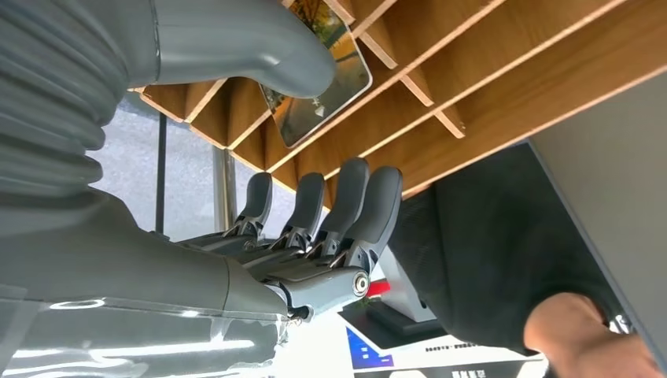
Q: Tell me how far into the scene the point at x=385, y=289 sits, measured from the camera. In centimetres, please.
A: 115.3 centimetres or so.
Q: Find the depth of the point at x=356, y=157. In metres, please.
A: The point at x=356, y=157 sits about 0.173 metres away.
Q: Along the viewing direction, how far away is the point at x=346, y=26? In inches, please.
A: Maybe 4.7 inches.
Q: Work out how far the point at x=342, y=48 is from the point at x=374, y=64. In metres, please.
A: approx 0.026 metres
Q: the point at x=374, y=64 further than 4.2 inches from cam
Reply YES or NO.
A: YES
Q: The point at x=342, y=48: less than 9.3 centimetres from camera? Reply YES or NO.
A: NO
